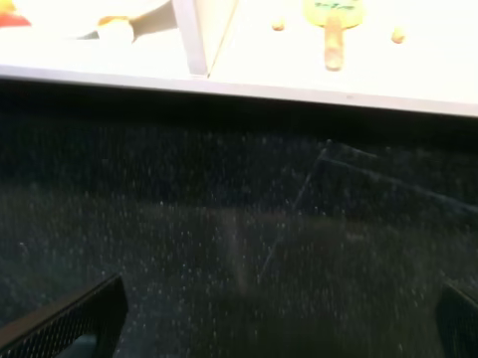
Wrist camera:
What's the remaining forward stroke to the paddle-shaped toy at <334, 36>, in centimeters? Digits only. 16.5
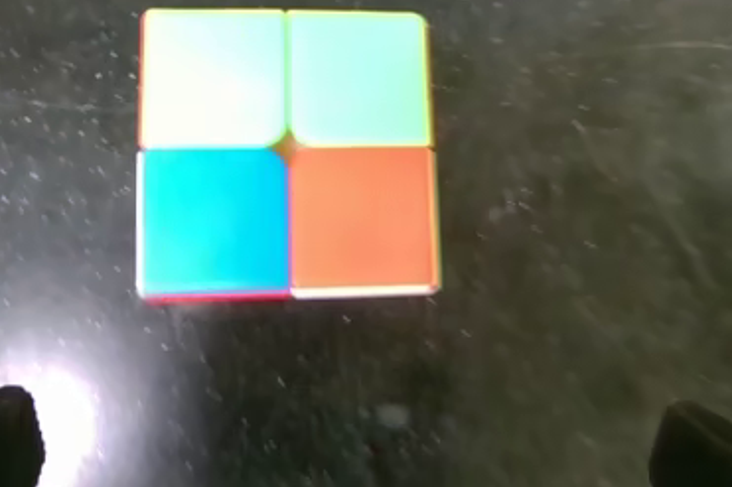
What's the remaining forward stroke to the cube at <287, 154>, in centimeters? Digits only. 2.7
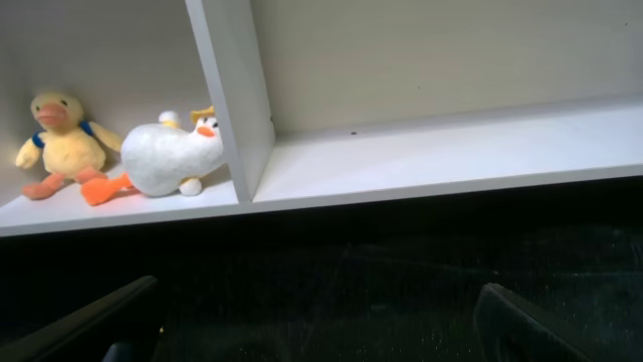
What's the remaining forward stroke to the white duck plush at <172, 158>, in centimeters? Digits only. 22.6
